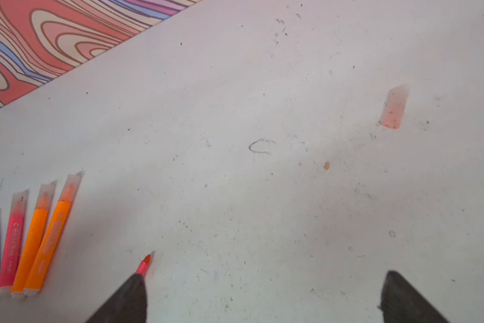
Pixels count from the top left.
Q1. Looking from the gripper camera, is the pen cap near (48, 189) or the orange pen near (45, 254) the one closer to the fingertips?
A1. orange pen

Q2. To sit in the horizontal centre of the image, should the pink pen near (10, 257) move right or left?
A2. right

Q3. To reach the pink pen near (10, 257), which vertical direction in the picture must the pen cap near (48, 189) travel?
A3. down

